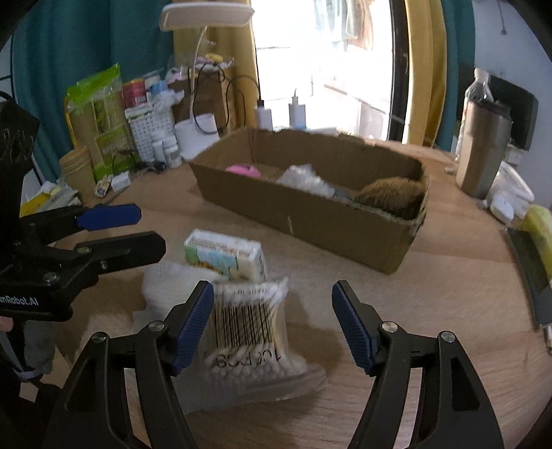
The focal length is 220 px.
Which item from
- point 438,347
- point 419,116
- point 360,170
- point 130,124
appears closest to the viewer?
point 438,347

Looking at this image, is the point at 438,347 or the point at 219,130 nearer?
the point at 438,347

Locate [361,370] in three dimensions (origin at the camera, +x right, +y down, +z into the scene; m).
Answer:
(0.061, 0.103, 0.119)

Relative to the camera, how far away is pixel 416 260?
184mm

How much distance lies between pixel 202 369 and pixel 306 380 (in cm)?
6.3

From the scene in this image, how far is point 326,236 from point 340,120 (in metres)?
1.921

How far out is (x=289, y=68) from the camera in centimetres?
153.7

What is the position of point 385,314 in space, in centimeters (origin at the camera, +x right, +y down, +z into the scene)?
(9.0, 7.3, 15.0)

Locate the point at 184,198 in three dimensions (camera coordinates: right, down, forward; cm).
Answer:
(-13.8, -3.9, 30.4)

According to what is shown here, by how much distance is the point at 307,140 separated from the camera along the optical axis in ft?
0.905

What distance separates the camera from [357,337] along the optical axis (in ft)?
0.249

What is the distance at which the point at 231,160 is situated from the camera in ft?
1.031

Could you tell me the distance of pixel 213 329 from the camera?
118mm

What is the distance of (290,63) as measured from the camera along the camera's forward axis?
149.3 cm

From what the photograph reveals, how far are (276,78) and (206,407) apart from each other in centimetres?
210.7

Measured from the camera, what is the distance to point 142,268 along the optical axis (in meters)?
0.206

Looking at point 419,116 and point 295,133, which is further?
point 419,116

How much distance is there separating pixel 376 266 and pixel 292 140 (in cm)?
20.3

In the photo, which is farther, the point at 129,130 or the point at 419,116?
the point at 419,116

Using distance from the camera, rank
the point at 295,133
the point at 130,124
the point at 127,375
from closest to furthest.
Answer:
the point at 127,375
the point at 295,133
the point at 130,124

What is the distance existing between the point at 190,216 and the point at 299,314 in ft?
0.624

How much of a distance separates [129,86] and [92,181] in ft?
0.731

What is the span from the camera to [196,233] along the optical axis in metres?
0.175
